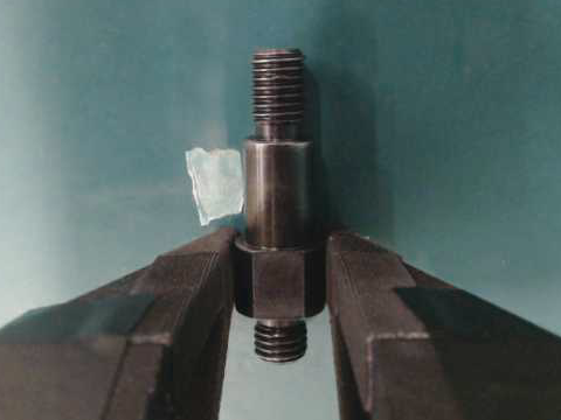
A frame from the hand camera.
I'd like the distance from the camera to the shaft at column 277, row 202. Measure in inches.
approx. 6 in
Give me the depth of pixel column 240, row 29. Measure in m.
approx. 0.15 m
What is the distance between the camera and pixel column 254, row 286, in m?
approx. 0.16 m
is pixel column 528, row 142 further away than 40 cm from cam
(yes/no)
no
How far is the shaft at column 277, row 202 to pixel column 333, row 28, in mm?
approx. 37 mm
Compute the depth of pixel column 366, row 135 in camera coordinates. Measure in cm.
approx. 16 cm
